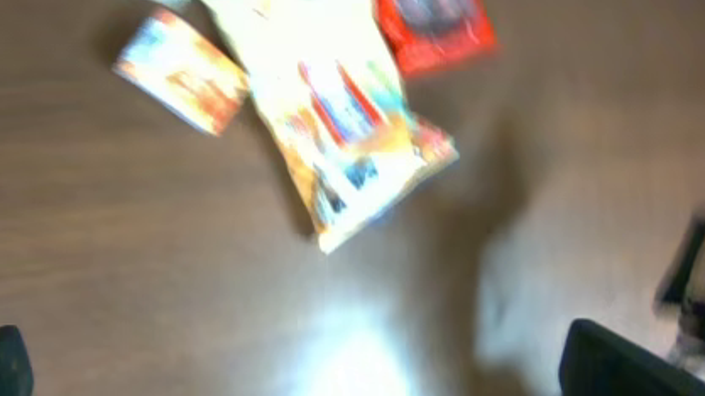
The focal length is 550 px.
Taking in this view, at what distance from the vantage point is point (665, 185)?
665 millimetres

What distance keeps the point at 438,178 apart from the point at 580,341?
0.413m

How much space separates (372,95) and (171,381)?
10.25 inches

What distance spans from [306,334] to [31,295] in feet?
0.676

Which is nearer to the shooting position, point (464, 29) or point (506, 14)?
point (464, 29)

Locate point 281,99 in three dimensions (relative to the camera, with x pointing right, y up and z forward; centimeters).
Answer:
(-5.3, 7.4, 40.2)

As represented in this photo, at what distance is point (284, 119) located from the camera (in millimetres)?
404

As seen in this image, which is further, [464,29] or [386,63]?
[464,29]

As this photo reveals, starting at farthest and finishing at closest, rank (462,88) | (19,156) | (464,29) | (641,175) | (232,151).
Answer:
(641,175), (462,88), (464,29), (232,151), (19,156)

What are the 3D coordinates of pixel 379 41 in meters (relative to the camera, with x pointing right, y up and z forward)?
(0.021, 0.127, 0.441)

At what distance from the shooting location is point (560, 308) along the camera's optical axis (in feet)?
1.932

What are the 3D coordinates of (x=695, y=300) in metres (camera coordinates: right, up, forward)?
(0.244, -0.072, 0.421)

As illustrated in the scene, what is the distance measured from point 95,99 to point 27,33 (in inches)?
2.34

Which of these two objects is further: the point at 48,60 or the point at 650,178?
the point at 650,178

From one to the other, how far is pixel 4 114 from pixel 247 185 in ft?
0.568

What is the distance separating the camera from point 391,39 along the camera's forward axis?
1.487 ft

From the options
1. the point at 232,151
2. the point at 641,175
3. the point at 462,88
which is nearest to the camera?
the point at 232,151

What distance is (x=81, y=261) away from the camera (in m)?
0.360

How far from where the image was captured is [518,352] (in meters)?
0.564

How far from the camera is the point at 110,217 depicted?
1.207ft

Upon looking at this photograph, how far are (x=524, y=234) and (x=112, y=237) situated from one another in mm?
385

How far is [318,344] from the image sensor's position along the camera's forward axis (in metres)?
0.454

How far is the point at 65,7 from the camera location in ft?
1.131
